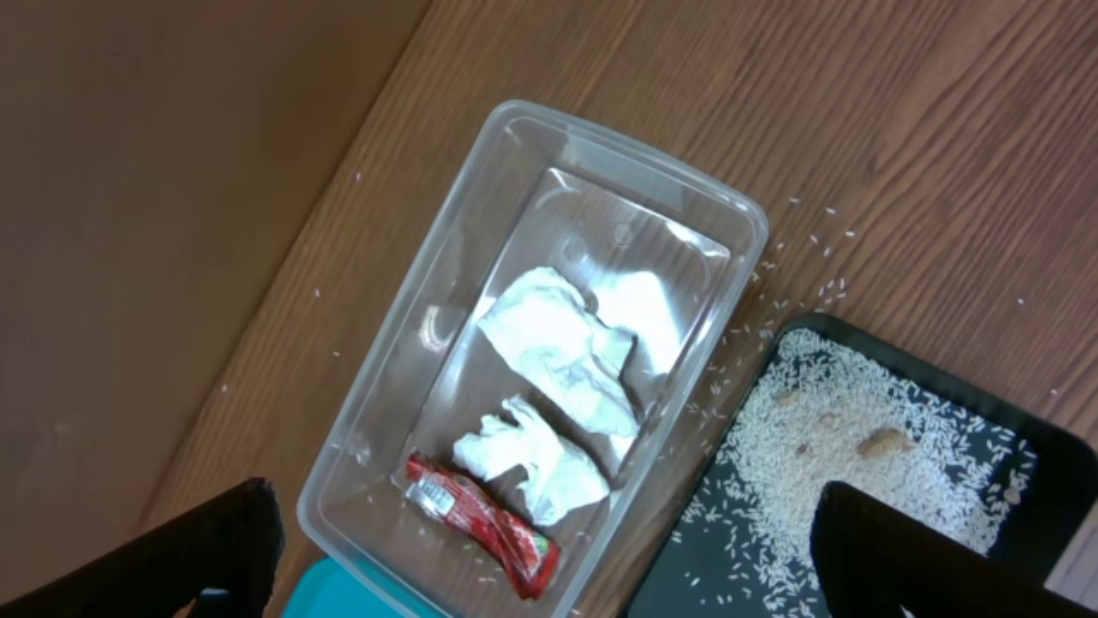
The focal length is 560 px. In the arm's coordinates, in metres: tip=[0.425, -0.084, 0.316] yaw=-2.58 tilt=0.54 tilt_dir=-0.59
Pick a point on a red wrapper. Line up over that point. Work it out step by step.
Red wrapper: pixel (443, 491)
Going straight down, the gripper lands at: (651, 382)
Gap right in the image ≈ -0.152 m
Gap up in the image ≈ -0.083 m
Image right, in the arm's axes = (cos(yaw), sin(yaw)) = (cos(-2.58), sin(-2.58)) = (-0.846, -0.533)
Image up, in the arm's axes = (-sin(yaw), cos(yaw)) = (0.533, -0.846)
Move = gap right × image right + gap up × image up = -0.152 × (-0.846, -0.533) + (-0.083) × (0.533, -0.846) = (0.084, 0.151) m
New position = tip + move = (0.425, -0.084) + (0.084, 0.151) = (0.509, 0.067) m
Length of the move = √(0.084² + 0.151²) = 0.173 m
Lined up to begin with (within 0.02 m)? 0.173 ≥ 0.02, so no
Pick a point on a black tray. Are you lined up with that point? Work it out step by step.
Black tray: pixel (1042, 522)
Going straight down, the gripper lands at: (651, 382)
Gap right in the image ≈ 0.230 m
Gap up in the image ≈ -0.076 m
Image right, in the arm's axes = (cos(yaw), sin(yaw)) = (cos(-2.58), sin(-2.58)) = (-0.846, -0.533)
Image up, in the arm's axes = (-sin(yaw), cos(yaw)) = (0.533, -0.846)
Move = gap right × image right + gap up × image up = 0.230 × (-0.846, -0.533) + (-0.076) × (0.533, -0.846) = (-0.235, -0.058) m
New position = tip + move = (0.425, -0.084) + (-0.235, -0.058) = (0.190, -0.142) m
Length of the move = √((-0.235)² + (-0.058)²) = 0.242 m
Lined up (within 0.02 m)? 0.242 ≥ 0.02, so no
